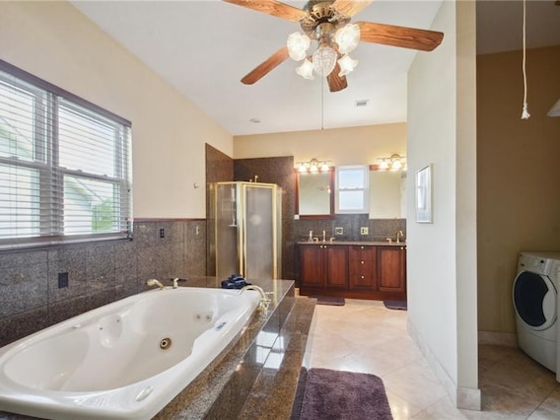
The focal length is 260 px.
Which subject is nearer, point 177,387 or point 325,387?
point 177,387

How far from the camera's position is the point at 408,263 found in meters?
2.76

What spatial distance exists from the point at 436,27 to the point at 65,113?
9.05 feet

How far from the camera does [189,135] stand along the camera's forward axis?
10.8 feet

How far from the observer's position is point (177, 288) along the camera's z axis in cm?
226

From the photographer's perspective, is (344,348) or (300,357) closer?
(300,357)

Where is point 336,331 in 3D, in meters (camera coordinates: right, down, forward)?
(0.63, 1.36, 2.87)

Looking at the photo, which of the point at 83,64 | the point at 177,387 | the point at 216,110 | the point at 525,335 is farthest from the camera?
the point at 216,110

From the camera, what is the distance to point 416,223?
8.02 ft

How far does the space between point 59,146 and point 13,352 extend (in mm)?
1241

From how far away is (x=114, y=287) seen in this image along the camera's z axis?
6.80ft

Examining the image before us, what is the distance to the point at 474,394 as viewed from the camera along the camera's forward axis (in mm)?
1656

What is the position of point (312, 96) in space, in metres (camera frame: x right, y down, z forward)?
(0.40, -1.42, 3.18)

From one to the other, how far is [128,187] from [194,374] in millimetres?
1793

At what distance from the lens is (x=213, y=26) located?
1.99 meters

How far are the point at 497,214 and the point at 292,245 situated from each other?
2797mm

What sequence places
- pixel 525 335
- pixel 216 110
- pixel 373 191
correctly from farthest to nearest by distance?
pixel 373 191 → pixel 216 110 → pixel 525 335

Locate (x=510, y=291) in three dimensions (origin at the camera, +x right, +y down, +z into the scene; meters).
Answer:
(2.20, 0.78, 2.47)

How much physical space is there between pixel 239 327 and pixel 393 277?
3.00m

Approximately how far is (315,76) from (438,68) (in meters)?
1.15

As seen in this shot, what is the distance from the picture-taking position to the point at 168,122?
9.28 feet

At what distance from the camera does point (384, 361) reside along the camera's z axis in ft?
7.44

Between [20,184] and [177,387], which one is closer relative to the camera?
[177,387]
